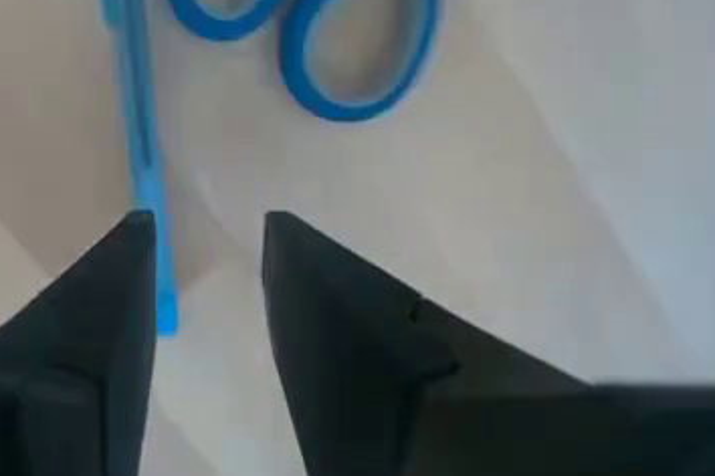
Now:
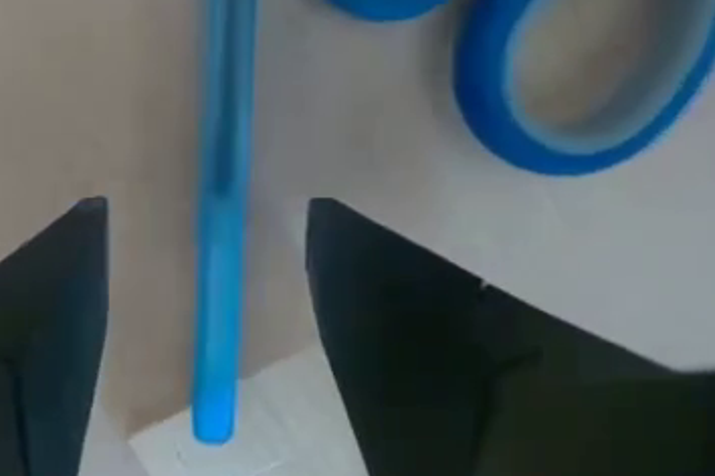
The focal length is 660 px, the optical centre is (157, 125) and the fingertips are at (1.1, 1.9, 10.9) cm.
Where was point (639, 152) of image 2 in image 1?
[396, 102]
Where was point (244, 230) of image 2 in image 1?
[164, 188]
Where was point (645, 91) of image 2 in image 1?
[392, 63]
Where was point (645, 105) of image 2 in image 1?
[394, 72]
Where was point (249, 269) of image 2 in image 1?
[171, 215]
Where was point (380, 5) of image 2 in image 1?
[223, 31]
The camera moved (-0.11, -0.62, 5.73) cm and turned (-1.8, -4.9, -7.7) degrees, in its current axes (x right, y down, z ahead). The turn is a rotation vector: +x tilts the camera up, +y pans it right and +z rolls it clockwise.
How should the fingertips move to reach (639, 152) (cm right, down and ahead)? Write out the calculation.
Same point in image 1: (396, 102)
Lens distortion: small
Corrected for the turn = (396, 102) rotated by (1.8, 4.9, 7.7) degrees = (465, 117)
Disparity in x = 465 - 639 = -174 px
Pixels from centre = 465 - 157 = 308 px
Depth = (focal length * move right - pixels from centre * move ahead) / disparity = (660 * (-0.11) - 308 * 5.73) / (-174) = (-72.6 - 1764.84) / (-174) = -1837.44 / (-174) = 10.6 cm
Right of the camera = (x - centre x) * depth / focal length = (639 - 157) * 10.6 / 660 = 7.7 cm
Down from the camera = (y - centre y) * depth / focal length = (152 - 125) * 10.6 / 660 = 0.4 cm
Offset = (right, down, depth) - fingertips = (7.7, 0.4, 10.6) - (1.1, 1.9, 10.9) = (6.6, -1.5, -0.3) cm
Between the fingers? no
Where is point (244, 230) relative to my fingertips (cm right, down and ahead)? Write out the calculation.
Same point in image 1: (164, 188)
Lens distortion: small
Corrected for the turn = (164, 188) rotated by (1.8, 4.9, 7.7) degrees = (213, 172)
Disparity in y = 172 - 230 = -58 px
Pixels from centre = 172 - 125 = 47 px
Depth = (focal length * move down - pixels from centre * move ahead) / disparity = (660 * (-0.62) - 47 * 5.73) / (-58) = (-409.2 - 269.31) / (-58) = -678.51 / (-58) = 11.7 cm
Right of the camera = (x - centre x) * depth / focal length = (244 - 157) * 11.7 / 660 = 1.5 cm
Down from the camera = (y - centre y) * depth / focal length = (230 - 125) * 11.7 / 660 = 1.9 cm
Offset = (right, down, depth) - fingertips = (1.5, 1.9, 11.7) - (1.1, 1.9, 10.9) = (0.4, 0.0, 0.8) cm
Between the fingers? maybe
